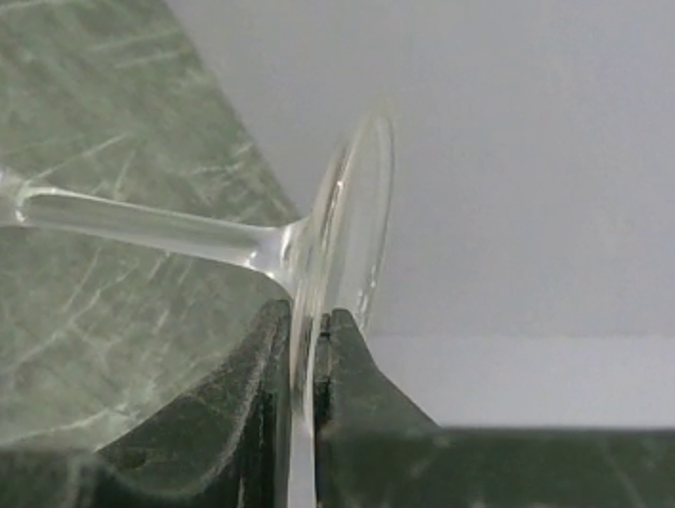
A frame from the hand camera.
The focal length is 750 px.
3D dist point x=471, y=10 to point x=182, y=186:
0.274m.
point x=494, y=75 distance to camera:
0.492m.
farther one between point x=182, y=186 and point x=471, y=10:
Point x=182, y=186.
distance from point x=195, y=281 to point x=464, y=260:
0.220m.
depth at point x=195, y=281:
0.615m.
point x=464, y=260 camera distance:
0.610m.
point x=498, y=212 camera depth:
0.560m.
range point x=468, y=65 to point x=494, y=75:
0.020m.
